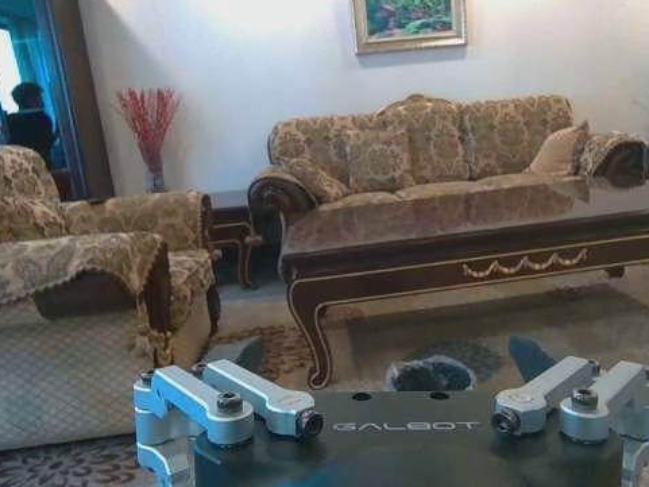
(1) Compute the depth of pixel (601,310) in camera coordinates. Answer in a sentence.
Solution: Pixel (601,310) has a depth from the camera of 224.3 cm.
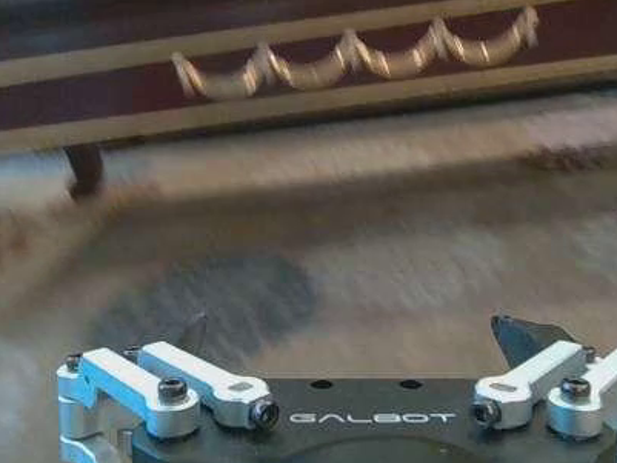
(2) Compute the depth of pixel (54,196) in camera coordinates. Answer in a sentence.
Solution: Pixel (54,196) has a depth from the camera of 168.5 cm.
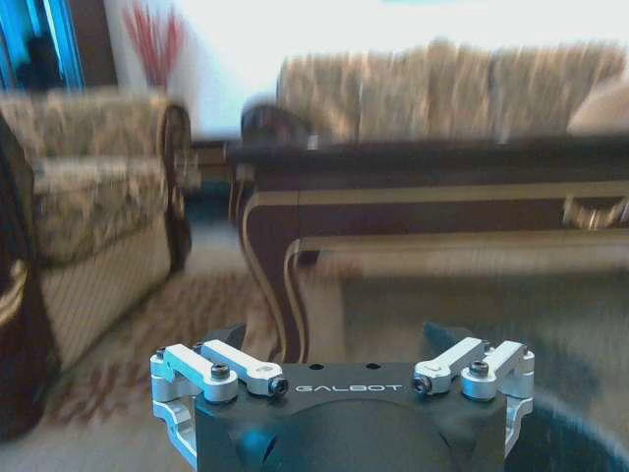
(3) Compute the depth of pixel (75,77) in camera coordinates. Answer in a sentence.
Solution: Pixel (75,77) has a depth from the camera of 227.7 cm.
